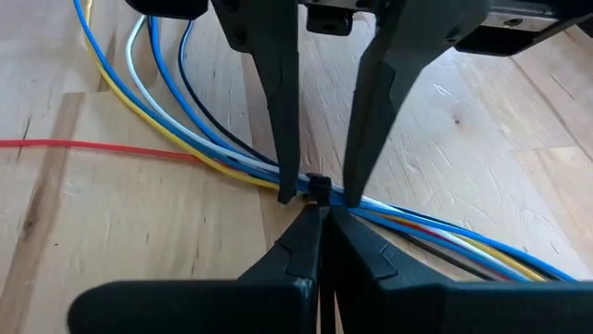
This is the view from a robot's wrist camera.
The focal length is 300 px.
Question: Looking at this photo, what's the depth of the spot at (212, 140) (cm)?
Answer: roughly 14 centimeters

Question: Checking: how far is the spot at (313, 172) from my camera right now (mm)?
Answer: roughly 136 millimeters

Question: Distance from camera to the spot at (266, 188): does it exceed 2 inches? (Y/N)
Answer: Y

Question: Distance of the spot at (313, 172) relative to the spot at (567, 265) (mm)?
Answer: roughly 114 millimeters

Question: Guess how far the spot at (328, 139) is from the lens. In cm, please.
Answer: roughly 15 centimeters

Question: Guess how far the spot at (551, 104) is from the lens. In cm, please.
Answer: roughly 18 centimeters

